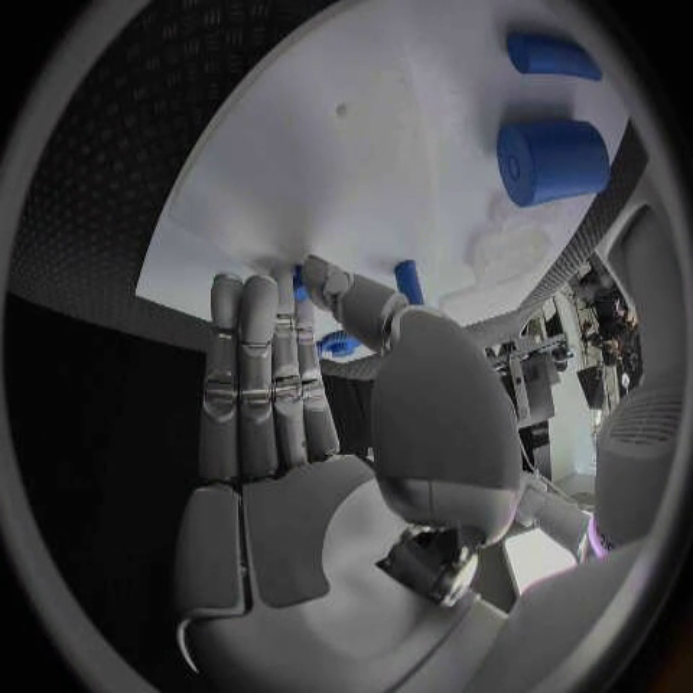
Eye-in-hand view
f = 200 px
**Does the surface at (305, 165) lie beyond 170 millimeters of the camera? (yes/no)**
No.

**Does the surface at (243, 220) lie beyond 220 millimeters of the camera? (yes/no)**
No.

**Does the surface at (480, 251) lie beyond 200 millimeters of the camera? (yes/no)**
No.

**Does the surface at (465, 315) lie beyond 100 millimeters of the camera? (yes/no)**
Yes.

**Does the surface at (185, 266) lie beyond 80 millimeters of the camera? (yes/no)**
Yes.

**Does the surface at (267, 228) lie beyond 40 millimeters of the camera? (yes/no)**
Yes.

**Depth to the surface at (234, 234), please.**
99 millimeters.

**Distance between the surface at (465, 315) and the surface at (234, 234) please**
301 millimeters.

